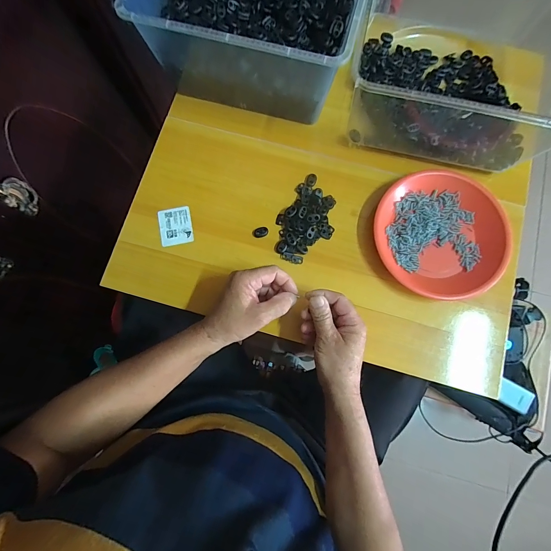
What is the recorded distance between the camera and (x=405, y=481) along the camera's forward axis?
967 mm

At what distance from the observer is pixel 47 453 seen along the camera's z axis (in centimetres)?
29.4

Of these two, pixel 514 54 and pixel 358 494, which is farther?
pixel 514 54

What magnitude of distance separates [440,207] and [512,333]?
403 mm

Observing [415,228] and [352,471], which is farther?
[415,228]

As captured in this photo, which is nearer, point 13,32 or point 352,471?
point 352,471

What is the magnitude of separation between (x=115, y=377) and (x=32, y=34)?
47.8 cm

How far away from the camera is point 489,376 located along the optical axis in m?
0.43

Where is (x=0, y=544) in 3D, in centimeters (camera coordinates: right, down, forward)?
(-15.6, 15.3, 16.9)

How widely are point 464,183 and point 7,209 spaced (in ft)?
2.25

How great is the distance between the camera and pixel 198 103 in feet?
1.65

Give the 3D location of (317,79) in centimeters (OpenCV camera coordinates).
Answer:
(5.8, -27.2, 41.6)

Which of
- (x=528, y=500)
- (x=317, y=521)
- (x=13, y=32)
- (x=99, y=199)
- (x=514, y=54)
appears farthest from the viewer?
(x=528, y=500)

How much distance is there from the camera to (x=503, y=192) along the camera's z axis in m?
0.50

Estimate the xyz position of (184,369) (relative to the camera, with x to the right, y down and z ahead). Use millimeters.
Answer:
(-111, 115, 366)

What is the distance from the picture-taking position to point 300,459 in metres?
0.38

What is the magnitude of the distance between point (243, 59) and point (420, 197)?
33.3 cm

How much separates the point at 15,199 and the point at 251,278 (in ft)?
1.26

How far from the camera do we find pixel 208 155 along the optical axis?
19.45 inches

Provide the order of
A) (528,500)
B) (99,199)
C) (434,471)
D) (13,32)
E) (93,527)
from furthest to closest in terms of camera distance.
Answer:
(528,500)
(434,471)
(99,199)
(13,32)
(93,527)

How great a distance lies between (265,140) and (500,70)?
1.361ft

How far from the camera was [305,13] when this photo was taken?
17.66 inches

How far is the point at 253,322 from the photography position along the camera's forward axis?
35.1 cm
